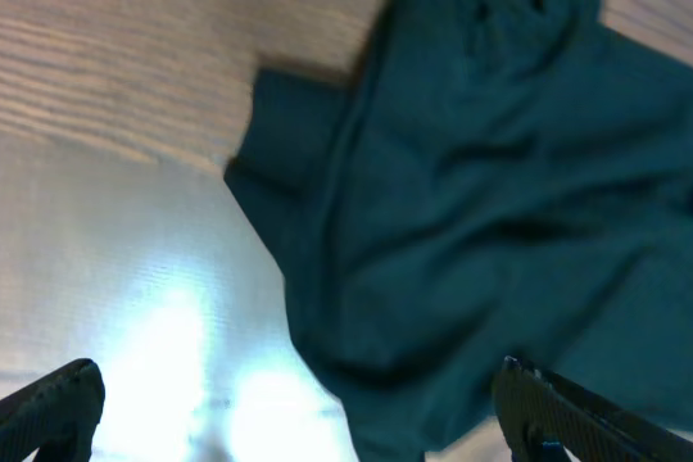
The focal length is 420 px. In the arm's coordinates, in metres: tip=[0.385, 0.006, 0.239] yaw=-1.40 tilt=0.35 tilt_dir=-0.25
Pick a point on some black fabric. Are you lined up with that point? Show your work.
Black fabric: pixel (471, 194)
Spot straight below the gripper: (251, 232)
Gap right in the image ~ 0.187 m
Gap up in the image ~ 0.032 m
Image right, in the arm's axes = (cos(yaw), sin(yaw)) = (cos(-1.40), sin(-1.40)) = (0.170, -0.985)
Image up, in the arm's axes = (-sin(yaw), cos(yaw)) = (0.985, 0.170)
Move = gap right * image right + gap up * image up = 0.187 * (0.170, -0.985) + 0.032 * (0.985, 0.170) = (0.063, -0.179) m
Goal = tip + move = (0.385, 0.006) + (0.063, -0.179) = (0.448, -0.173) m
Length of the move = sqrt(0.063**2 + (-0.179)**2) = 0.190 m
Lined up (within 0.02 m)? 0.190 >= 0.02, so no
